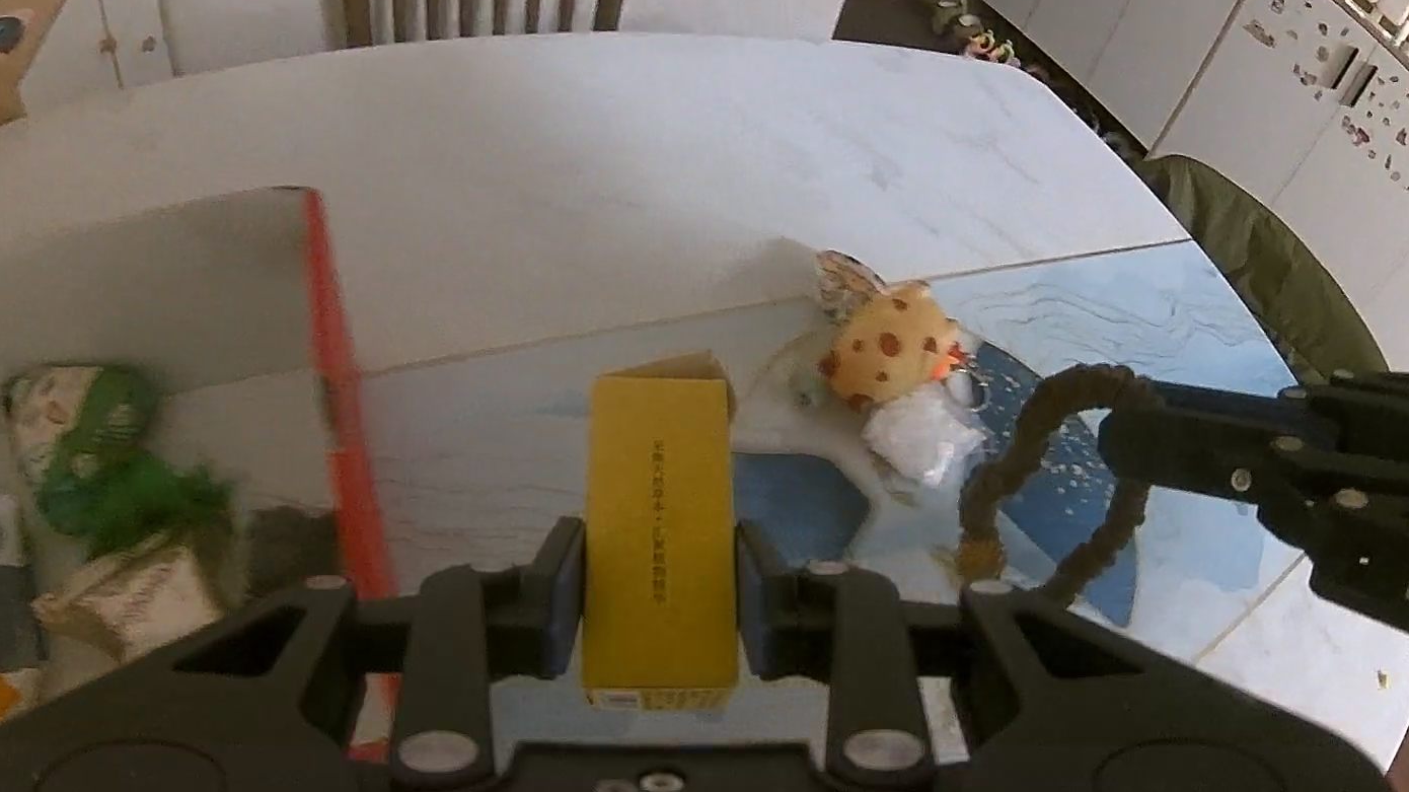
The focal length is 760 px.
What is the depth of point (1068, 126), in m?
0.62
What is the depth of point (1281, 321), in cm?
55.6
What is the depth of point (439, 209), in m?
0.40
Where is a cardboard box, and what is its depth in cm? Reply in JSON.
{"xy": [215, 295], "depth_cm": 26.9}
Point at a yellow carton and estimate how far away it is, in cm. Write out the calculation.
Position in the image: (660, 519)
Edges: (586, 531), (733, 531)
Span in the image = 733 − 586 = 147 px
Actual span ≈ 2.6 cm
Depth = focal length × actual span ÷ span in the image = 760 × 2.6 ÷ 147 = 13.4 cm
